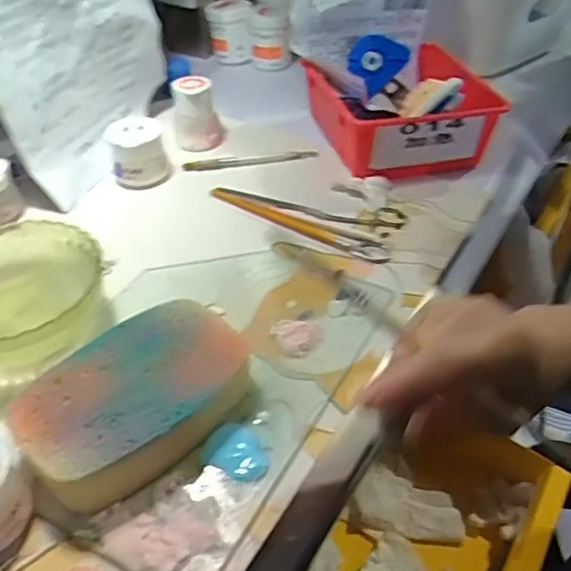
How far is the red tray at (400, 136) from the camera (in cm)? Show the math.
Endpoints: (317, 124), (504, 99)
Actual span ~ 18.8 cm
Span in pixels = sqrt((504 - 317)**2 + (124 - 99)**2) = 189 px
Focal length ~ 600 px
Distance from the camera = focal length * actual span / span in pixels = 600 * 18.8 / 189 = 59.7 cm
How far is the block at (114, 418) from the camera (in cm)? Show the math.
Endpoints: (35, 473), (241, 335)
Actual span ~ 14.9 cm
Span in pixels = sqrt((241 - 35)**2 + (473 - 335)**2) = 248 px
Distance from the camera = focal length * actual span / span in pixels = 600 * 14.9 / 248 = 36.0 cm
